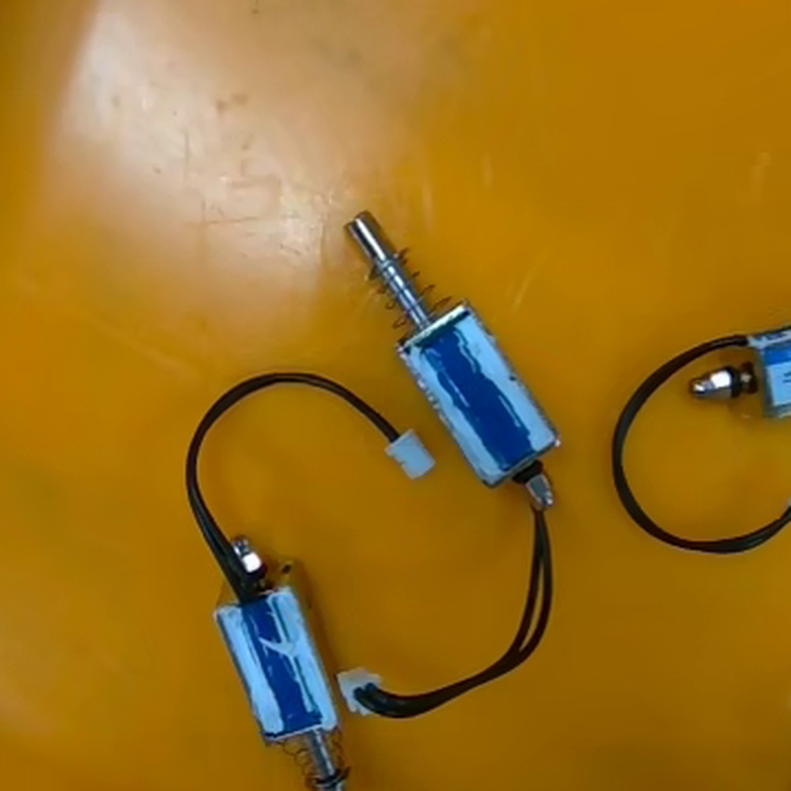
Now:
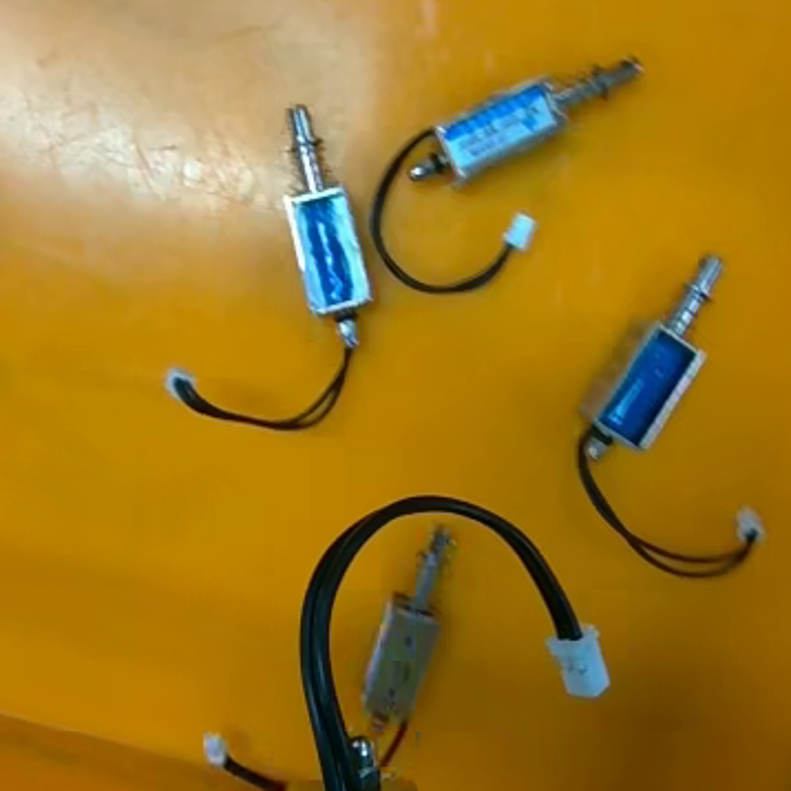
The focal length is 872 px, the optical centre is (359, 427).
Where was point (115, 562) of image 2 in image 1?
[143, 790]
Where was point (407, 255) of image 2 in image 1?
[648, 485]
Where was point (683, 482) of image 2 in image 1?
out of view
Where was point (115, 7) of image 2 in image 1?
[343, 59]
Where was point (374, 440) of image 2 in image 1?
[537, 713]
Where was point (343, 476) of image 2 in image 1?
[483, 749]
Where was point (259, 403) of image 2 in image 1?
[397, 630]
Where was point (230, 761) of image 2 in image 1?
out of view
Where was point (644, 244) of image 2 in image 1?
out of view
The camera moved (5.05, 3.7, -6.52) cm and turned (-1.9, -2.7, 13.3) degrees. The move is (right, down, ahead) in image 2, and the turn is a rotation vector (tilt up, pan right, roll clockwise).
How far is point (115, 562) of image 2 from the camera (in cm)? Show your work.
Same point in image 1: (143, 790)
Lens distortion: small
Corrected for the turn = (143, 790) rotated by (1.9, 2.7, -13.3) degrees = (272, 788)
Parallax in y = 788 - 562 = 226 px
Pixels from centre = 788 - 427 = 361 px
Depth = (focal length * move down - pixels from centre * move ahead) / parallax = (872 * 3.7 - 361 * (-6.52)) / 226 = (3226.4 - (-2353.72)) / 226 = 5580.12 / 226 = 24.7 cm
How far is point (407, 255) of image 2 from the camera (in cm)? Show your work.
Same point in image 1: (648, 485)
Lens distortion: small
Corrected for the turn = (648, 485) rotated by (1.9, 2.7, -13.3) degrees = (696, 383)
Parallax in x = 696 - 407 = 289 px
Pixels from centre = 696 - 359 = 337 px
Depth = (focal length * move right - pixels from centre * move ahead) / parallax = (872 * 5.05 - 337 * (-6.52)) / 289 = (4403.6 - (-2197.24)) / 289 = 6600.84 / 289 = 22.8 cm
